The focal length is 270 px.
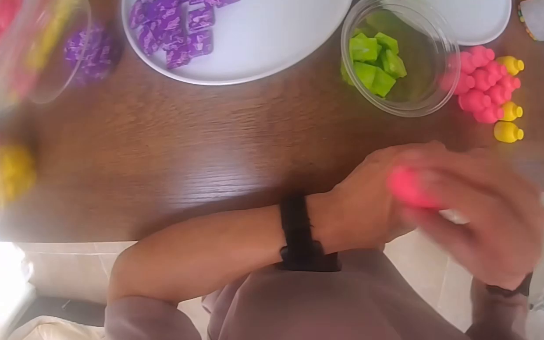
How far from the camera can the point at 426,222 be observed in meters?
0.14

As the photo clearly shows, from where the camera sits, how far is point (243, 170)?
264mm

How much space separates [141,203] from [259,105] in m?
0.16

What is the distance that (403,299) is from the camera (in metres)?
0.27

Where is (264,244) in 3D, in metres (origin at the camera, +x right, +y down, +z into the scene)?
(-0.007, 0.060, 0.216)

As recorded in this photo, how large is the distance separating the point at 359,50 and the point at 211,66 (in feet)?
0.42

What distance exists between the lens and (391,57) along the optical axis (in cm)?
20.9

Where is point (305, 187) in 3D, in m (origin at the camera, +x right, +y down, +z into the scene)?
(0.034, 0.018, 0.274)

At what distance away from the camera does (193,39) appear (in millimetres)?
219

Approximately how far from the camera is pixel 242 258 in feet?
0.71

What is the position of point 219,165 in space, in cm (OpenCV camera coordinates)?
(-5.2, -0.5, 26.2)

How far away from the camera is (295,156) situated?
0.26 meters

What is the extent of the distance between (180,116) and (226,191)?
3.46 inches

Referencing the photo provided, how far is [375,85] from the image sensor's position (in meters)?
0.22

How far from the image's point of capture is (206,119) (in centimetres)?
25.4
